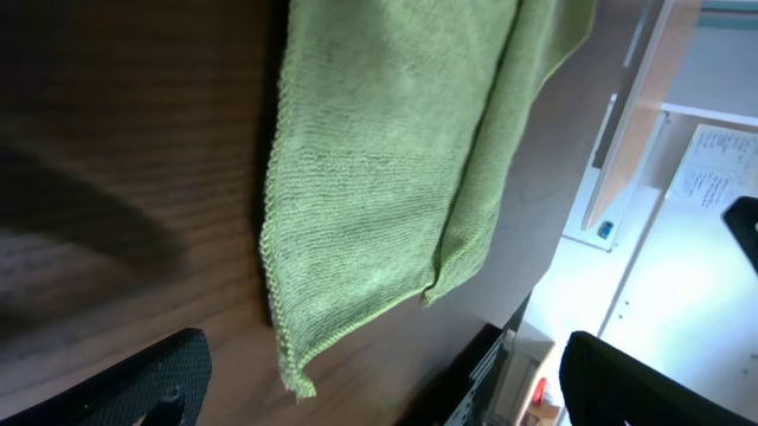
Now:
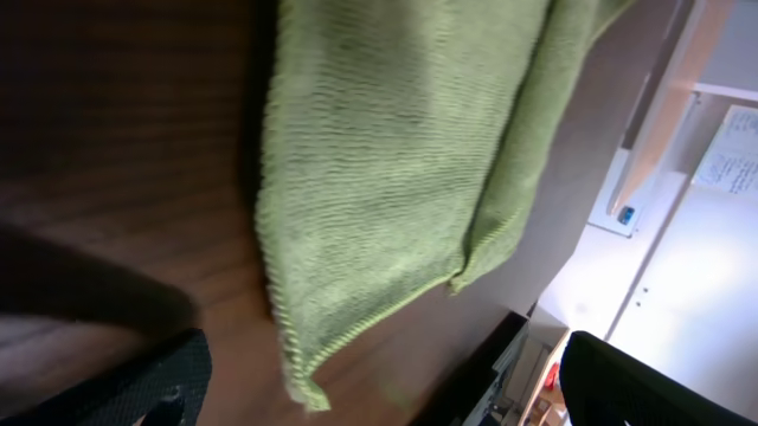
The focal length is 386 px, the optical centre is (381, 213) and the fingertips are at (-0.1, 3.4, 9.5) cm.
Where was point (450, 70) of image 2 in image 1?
[413, 119]
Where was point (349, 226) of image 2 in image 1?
[332, 247]
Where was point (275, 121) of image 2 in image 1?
[274, 171]
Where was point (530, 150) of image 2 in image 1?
[487, 179]
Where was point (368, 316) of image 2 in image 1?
[349, 323]
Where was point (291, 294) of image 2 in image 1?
[285, 303]
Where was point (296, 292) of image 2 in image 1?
[289, 302]
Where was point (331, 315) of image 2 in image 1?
[317, 321]
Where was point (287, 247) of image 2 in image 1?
[281, 265]
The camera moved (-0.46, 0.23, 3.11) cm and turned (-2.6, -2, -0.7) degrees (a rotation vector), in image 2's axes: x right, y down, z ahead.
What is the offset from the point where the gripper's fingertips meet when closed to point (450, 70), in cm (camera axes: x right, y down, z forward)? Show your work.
Match in image 1: (413, 119)
Lens distortion: small
Corrected for the turn = (413, 119) rotated by (2.6, 2, 0.7) degrees = (428, 100)
Disparity in y = 100 - 70 = 30 px
Pixels from centre = 100 - 213 = -113 px
Depth = (focal length * move down - pixels from centre * move ahead) / disparity = (386 * 0.23 - (-113) * 3.11) / 30 = (88.78 - (-351.43)) / 30 = 440.21 / 30 = 14.7 cm
Right of the camera = (x - centre x) * depth / focal length = (450 - 381) * 14.7 / 386 = 2.6 cm
Down from the camera = (y - centre y) * depth / focal length = (70 - 213) * 14.7 / 386 = -5.4 cm
From the fingertips = (right, down, depth) - fingertips = (2.6, -5.4, 14.7) - (-0.1, 3.4, 9.5) = (2.7, -8.8, 5.2) cm
Is that point where the fingertips would close? no
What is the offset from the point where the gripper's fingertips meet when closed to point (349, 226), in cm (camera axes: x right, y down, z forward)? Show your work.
Match in image 1: (332, 247)
Lens distortion: small
Corrected for the turn = (332, 247) rotated by (2.6, 2, 0.7) degrees = (345, 229)
Disparity in x = 345 - 349 = -4 px, too small to triangulate
Depth by eye: about 13.0 cm
Right of the camera = (x - centre x) * depth / focal length = (349 - 381) * 13.0 / 386 = -1.1 cm
Down from the camera = (y - centre y) * depth / focal length = (226 - 213) * 13.0 / 386 = 0.4 cm
From the fingertips = (right, down, depth) - fingertips = (-1.1, 0.4, 13.0) - (-0.1, 3.4, 9.5) = (-1.0, -3.0, 3.5) cm
Is that point where the fingertips would close? no
